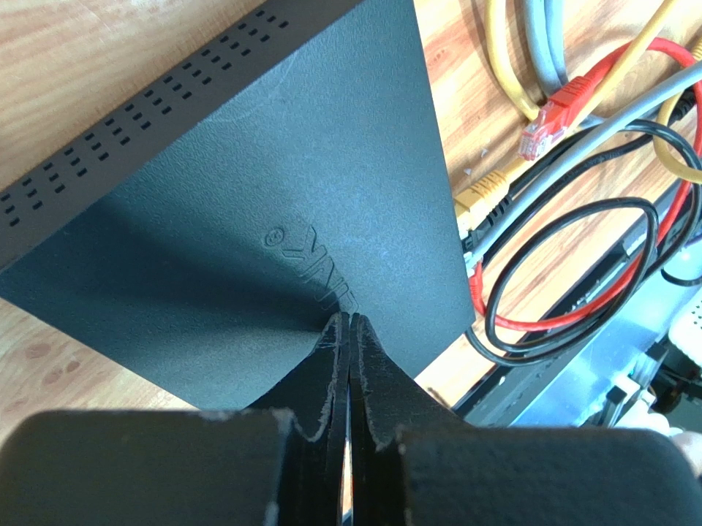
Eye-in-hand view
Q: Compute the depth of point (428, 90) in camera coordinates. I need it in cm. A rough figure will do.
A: 12 cm
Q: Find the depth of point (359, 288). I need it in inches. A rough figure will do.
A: 6 in
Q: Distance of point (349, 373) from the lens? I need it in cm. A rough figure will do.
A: 10 cm
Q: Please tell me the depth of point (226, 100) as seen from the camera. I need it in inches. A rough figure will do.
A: 4 in
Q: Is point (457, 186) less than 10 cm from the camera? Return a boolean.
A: false
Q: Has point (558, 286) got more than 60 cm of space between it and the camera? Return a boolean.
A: false
